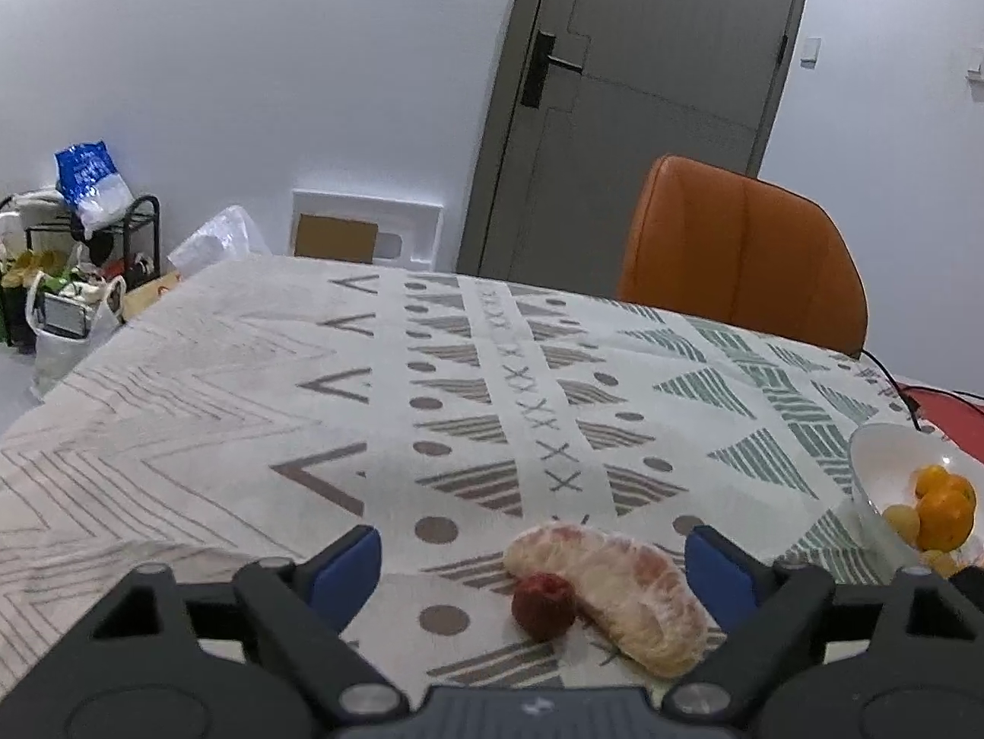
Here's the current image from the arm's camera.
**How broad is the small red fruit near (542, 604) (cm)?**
I'd estimate 2.4 centimetres.

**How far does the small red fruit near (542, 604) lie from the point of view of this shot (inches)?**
The camera is 7.7 inches from the small red fruit near (542, 604).

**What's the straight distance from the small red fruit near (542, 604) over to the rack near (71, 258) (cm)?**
Estimated: 190.8 centimetres.

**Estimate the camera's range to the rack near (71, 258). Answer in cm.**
I'd say 129.5 centimetres.

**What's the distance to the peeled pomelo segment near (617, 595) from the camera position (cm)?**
It's roughly 21.1 centimetres from the lens.

